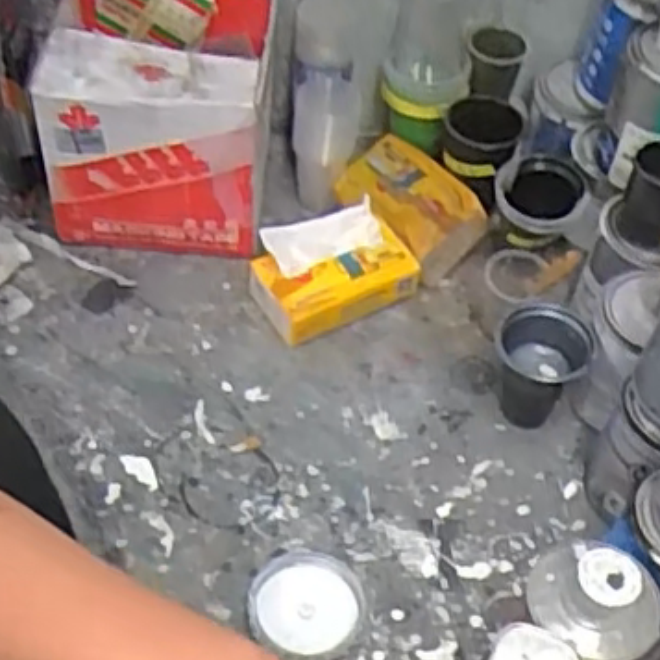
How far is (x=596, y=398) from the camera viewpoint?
106.2cm

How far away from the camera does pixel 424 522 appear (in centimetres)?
100.8

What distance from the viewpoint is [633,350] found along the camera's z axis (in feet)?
3.200

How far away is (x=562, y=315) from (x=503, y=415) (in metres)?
0.122

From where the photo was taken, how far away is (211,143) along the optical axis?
3.575ft

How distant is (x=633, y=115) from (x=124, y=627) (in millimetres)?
857

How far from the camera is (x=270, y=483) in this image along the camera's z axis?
3.361 ft

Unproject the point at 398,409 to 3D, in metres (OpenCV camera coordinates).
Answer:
(0.070, 0.082, 1.091)

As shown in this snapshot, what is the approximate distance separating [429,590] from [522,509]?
0.129 metres

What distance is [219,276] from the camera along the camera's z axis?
1235mm

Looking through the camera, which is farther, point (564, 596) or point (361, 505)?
point (361, 505)

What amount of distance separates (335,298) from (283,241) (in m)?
0.084

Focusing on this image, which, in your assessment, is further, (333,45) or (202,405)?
(333,45)

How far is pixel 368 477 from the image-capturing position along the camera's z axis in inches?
40.95

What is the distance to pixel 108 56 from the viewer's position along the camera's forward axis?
111.2 centimetres

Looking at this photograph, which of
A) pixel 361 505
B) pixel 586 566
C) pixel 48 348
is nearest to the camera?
pixel 586 566

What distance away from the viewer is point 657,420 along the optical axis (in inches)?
35.74

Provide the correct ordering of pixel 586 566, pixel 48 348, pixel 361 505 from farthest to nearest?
pixel 48 348, pixel 361 505, pixel 586 566

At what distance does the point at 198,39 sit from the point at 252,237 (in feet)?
0.779

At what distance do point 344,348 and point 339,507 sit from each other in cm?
20.1

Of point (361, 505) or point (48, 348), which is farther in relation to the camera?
point (48, 348)

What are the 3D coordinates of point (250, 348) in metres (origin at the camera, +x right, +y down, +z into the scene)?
(-0.086, 0.020, 1.149)

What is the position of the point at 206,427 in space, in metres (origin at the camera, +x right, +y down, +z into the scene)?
(-0.124, 0.099, 1.064)
